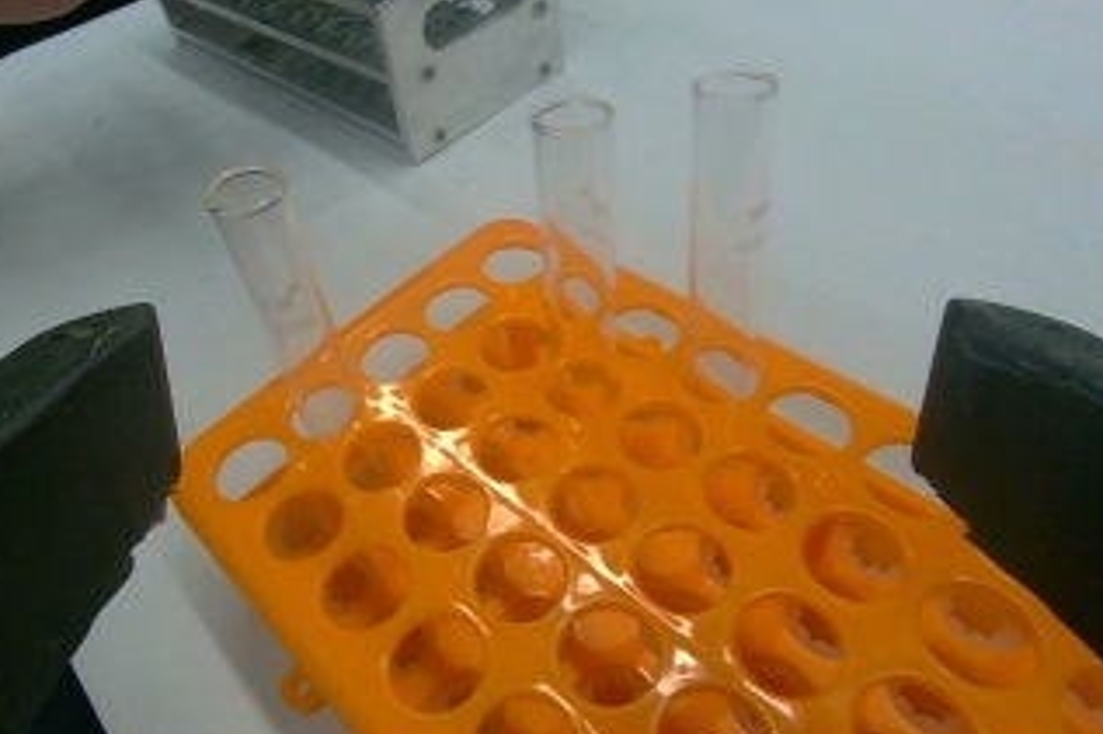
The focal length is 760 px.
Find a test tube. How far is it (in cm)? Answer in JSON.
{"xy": [248, 203], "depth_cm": 13.6}
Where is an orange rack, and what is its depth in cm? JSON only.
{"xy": [652, 572], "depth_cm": 14.8}
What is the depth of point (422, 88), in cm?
32.5
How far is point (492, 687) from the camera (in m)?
0.13
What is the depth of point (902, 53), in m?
0.35
